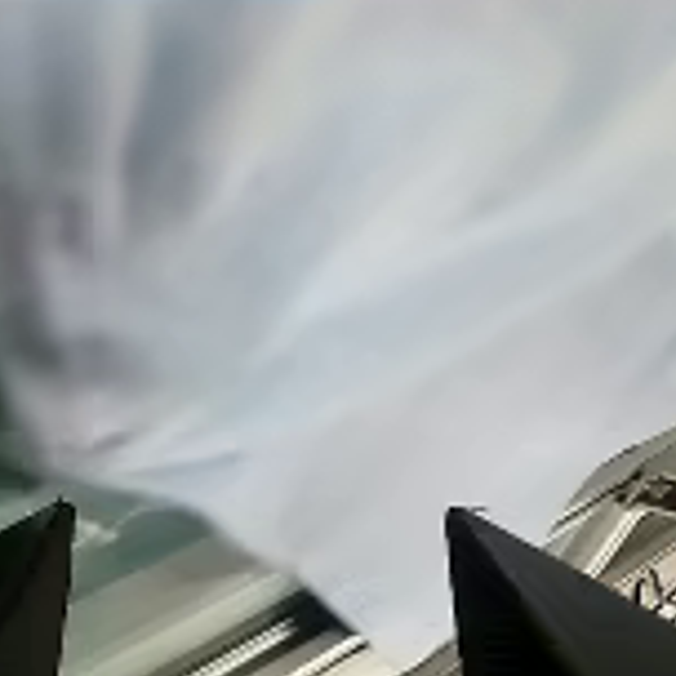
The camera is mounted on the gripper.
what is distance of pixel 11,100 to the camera Roughly 4.7 inches from the viewpoint.
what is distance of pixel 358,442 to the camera Roughly 9.3 inches from the viewpoint.
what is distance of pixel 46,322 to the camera Roughly 5.8 inches from the viewpoint.
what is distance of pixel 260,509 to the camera Roughly 8.9 inches from the viewpoint.
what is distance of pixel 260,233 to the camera Roughly 6.5 inches from the viewpoint.
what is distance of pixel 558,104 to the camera Roughly 7.8 inches from the viewpoint.
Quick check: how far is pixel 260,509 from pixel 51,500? roughly 2.4 inches
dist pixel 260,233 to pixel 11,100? Around 2.1 inches, point to point.
